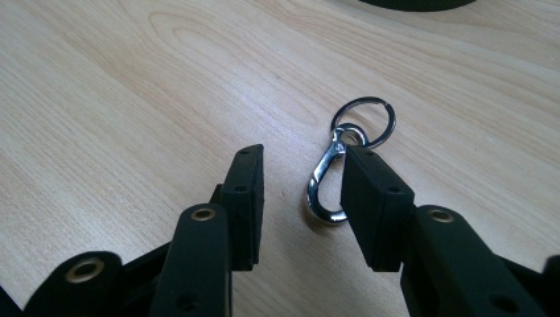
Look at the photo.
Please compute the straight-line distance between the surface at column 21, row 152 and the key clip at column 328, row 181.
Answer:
Approx. 14.2 cm.
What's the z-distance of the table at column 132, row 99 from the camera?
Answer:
Approx. 14.7 cm.
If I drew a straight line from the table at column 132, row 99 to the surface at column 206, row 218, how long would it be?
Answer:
Approx. 10.7 cm.
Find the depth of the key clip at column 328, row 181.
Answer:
Approx. 13.0 cm.
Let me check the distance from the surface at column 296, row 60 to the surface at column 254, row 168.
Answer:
Approx. 9.7 cm.
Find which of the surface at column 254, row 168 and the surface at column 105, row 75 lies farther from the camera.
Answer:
The surface at column 105, row 75.
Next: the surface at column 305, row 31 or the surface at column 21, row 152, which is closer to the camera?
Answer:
The surface at column 21, row 152.
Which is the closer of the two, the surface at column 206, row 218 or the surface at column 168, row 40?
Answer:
The surface at column 206, row 218.
